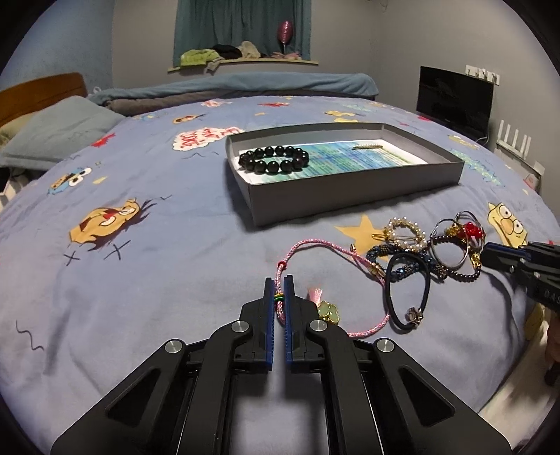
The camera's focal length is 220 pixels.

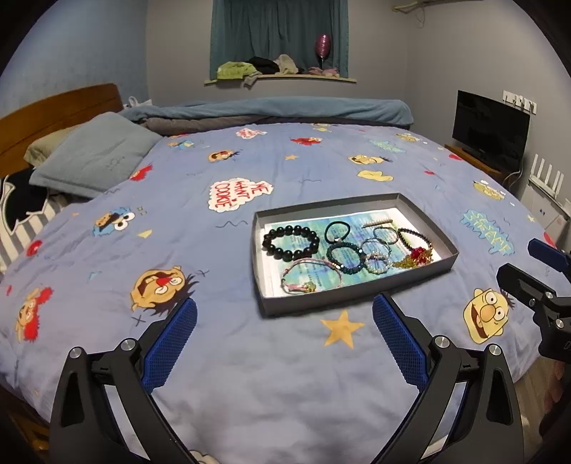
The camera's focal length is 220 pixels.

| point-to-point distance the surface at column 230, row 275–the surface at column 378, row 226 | 266 millimeters |
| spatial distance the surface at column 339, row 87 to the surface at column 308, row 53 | 797 millimeters |
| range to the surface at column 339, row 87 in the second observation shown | 1950 millimeters |
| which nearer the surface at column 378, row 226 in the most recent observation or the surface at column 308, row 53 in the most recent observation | the surface at column 378, row 226 in the most recent observation |
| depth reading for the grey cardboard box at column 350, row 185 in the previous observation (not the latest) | 168 millimeters |
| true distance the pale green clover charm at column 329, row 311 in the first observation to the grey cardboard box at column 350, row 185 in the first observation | 102 millimeters |
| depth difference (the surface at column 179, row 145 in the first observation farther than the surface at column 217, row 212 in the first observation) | 165 millimeters |
